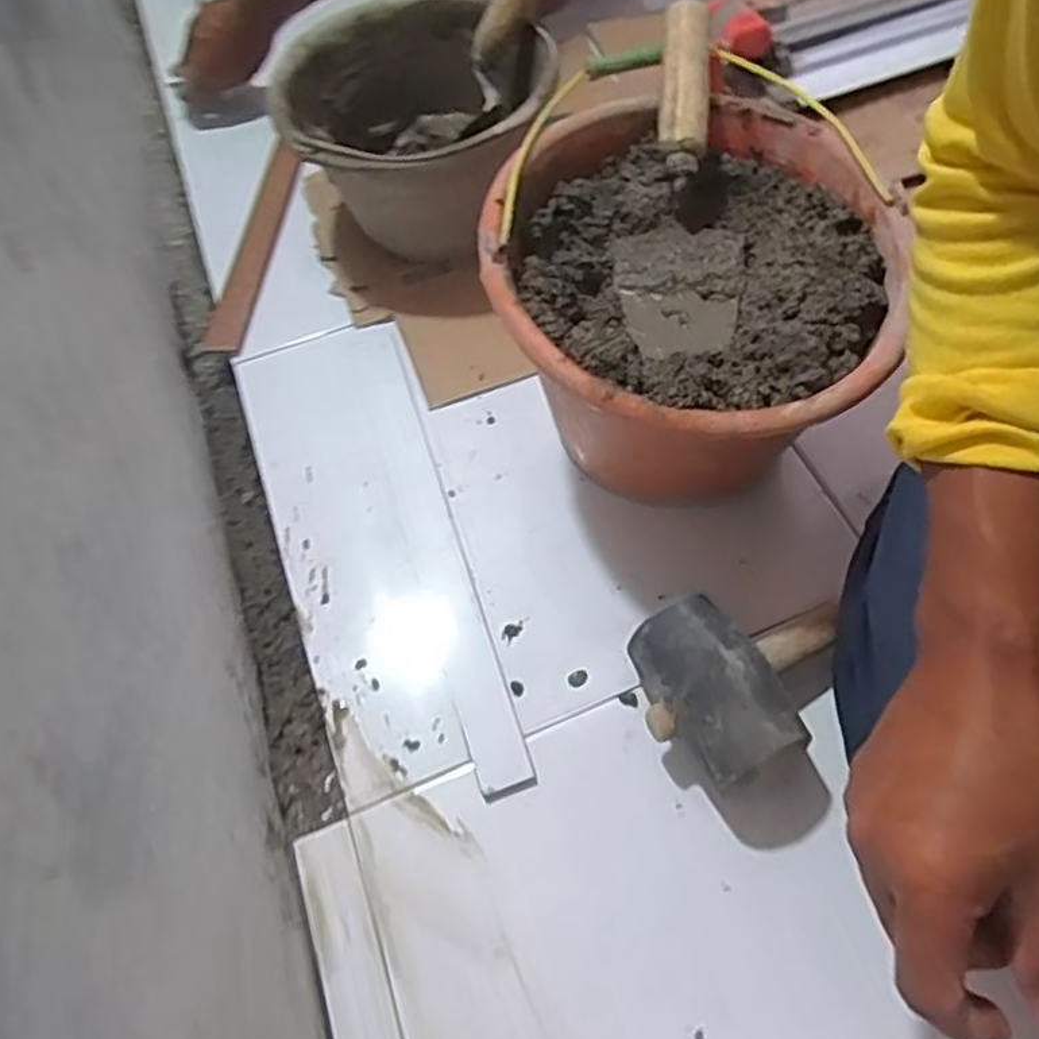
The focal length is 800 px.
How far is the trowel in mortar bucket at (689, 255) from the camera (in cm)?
57.0
